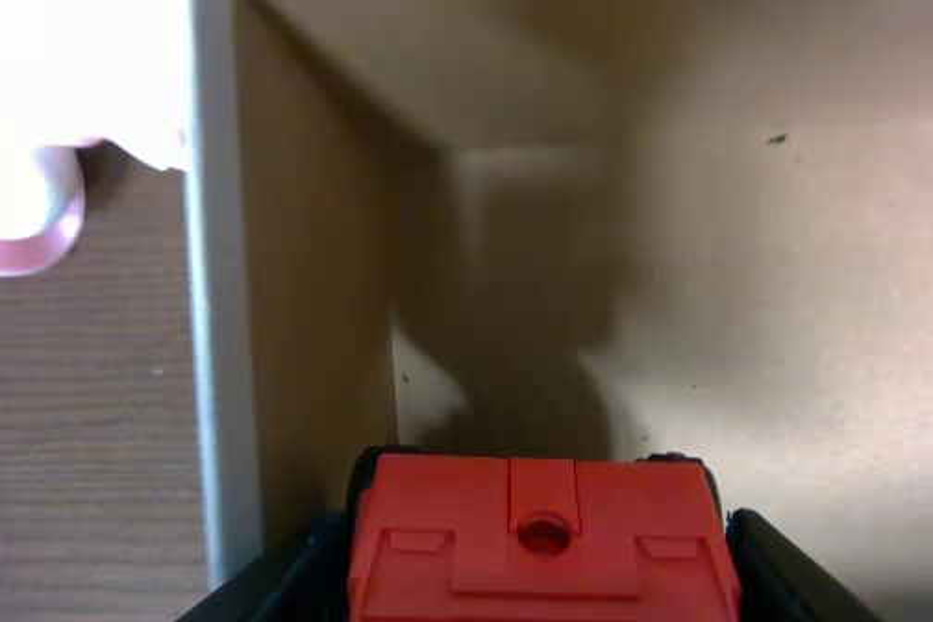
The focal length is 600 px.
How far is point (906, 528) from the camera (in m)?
0.175
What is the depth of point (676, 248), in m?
0.176
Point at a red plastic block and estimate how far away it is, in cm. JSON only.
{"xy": [537, 561], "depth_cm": 7.3}
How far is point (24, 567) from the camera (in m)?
0.181
